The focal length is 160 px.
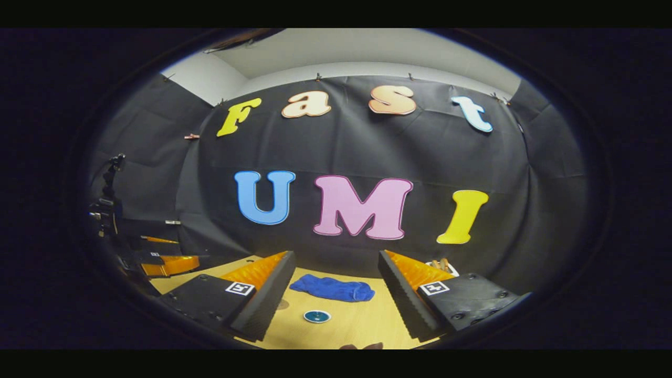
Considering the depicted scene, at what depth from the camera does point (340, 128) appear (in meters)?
0.574

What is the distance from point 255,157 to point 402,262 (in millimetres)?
764

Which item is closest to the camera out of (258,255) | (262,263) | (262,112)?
(262,263)

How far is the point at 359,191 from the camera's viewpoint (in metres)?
0.603

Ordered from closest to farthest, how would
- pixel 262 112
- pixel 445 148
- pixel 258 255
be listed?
pixel 445 148 < pixel 262 112 < pixel 258 255

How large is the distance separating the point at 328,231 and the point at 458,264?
73.6 cm

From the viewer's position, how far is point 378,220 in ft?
1.992

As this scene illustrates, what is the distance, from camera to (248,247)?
77.9cm

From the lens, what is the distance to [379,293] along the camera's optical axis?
623mm

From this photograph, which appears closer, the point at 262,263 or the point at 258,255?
the point at 262,263

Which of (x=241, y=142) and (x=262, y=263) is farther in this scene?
(x=241, y=142)

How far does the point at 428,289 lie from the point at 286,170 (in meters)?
0.674

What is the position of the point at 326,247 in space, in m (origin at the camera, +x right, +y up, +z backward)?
(-0.043, -0.229, -0.684)

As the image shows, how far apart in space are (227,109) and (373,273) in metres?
1.288

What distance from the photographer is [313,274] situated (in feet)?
2.363

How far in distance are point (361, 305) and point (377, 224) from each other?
0.415m

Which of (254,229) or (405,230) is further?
(254,229)

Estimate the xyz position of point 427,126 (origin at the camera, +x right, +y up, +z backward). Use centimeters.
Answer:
(37.0, 34.7, -49.0)

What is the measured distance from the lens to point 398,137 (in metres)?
0.535

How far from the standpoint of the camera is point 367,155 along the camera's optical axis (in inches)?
22.59

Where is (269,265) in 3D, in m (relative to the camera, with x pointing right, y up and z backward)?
(-0.056, -0.060, -0.112)

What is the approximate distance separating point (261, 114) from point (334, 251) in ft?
2.834

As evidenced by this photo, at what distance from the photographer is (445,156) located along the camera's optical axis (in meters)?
0.497
